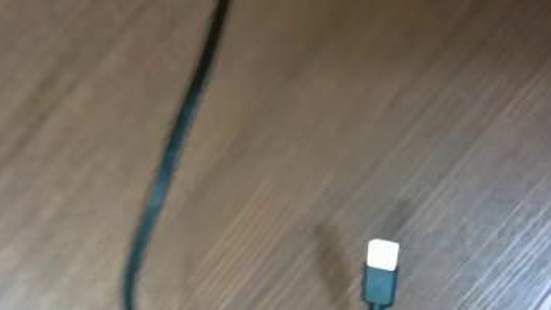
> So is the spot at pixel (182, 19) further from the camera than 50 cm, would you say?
nope
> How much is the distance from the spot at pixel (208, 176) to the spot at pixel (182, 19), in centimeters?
approx. 8 cm
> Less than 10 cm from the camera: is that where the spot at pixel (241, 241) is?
nope
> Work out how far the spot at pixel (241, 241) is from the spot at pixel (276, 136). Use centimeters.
approx. 6 cm
